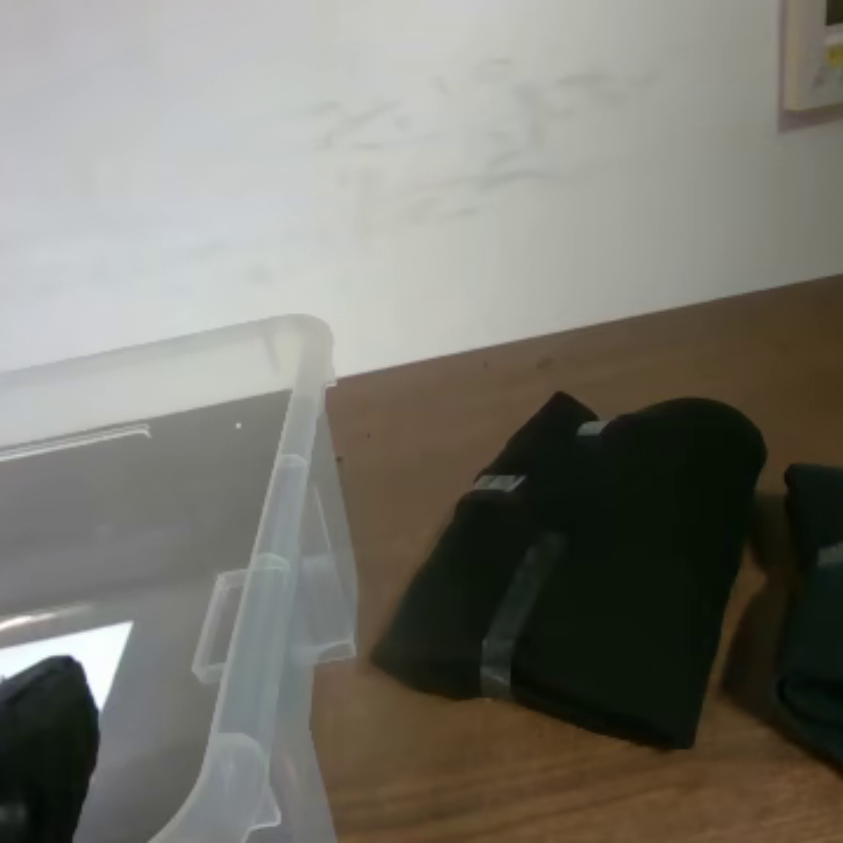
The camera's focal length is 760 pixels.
<question>Please report the distance between the fingertips and the black garment located at (635, 506). Use inches. Just the number.</question>
<answer>10.0</answer>
<question>Please report the distance between the fingertips and the container located at (78, 506). Use inches. Just the number.</question>
<answer>13.7</answer>
